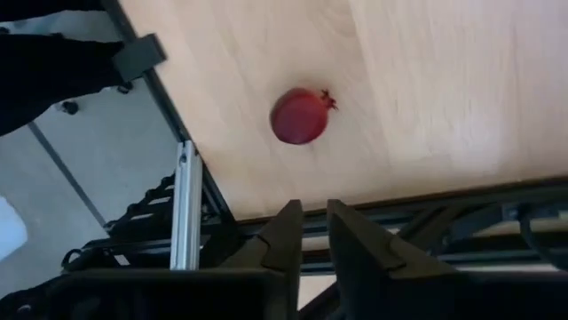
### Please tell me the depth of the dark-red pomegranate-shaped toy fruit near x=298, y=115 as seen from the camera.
approximately 21.4 centimetres

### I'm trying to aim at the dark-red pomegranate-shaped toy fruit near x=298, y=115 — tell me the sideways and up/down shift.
left 0.1 centimetres and up 1.3 centimetres

